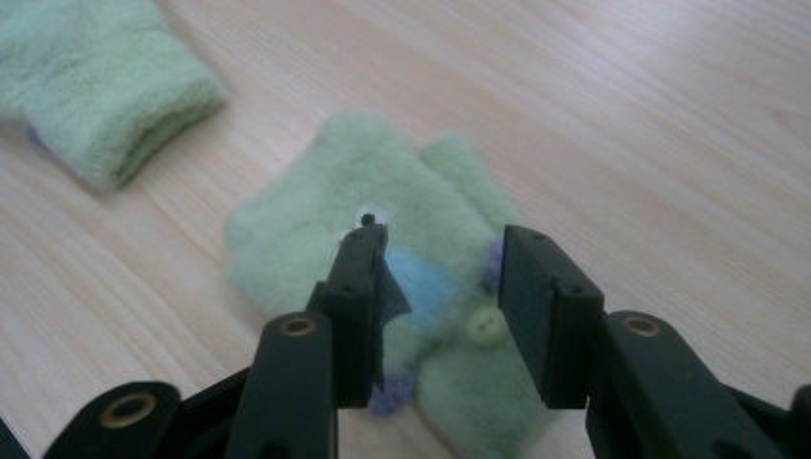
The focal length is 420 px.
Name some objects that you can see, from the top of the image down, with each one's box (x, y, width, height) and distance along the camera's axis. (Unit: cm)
- green fuzzy glove: [0, 0, 224, 189], 14.7 cm
- green fuzzy glove: [226, 113, 319, 344], 14.0 cm

